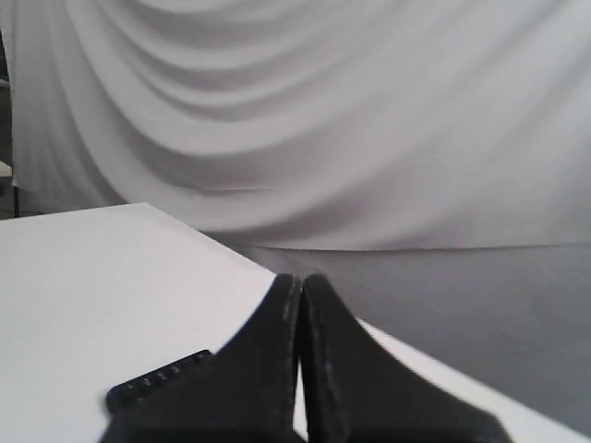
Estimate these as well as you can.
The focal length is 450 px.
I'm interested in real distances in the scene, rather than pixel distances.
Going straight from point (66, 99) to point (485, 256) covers 1679 millimetres.
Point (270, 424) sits 52 millimetres from the camera.
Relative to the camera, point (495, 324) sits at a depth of 1060 millimetres.
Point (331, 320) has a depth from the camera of 89 millimetres.
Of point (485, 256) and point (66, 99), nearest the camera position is point (485, 256).
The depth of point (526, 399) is 1035 millimetres.
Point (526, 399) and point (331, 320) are 1155 millimetres apart.
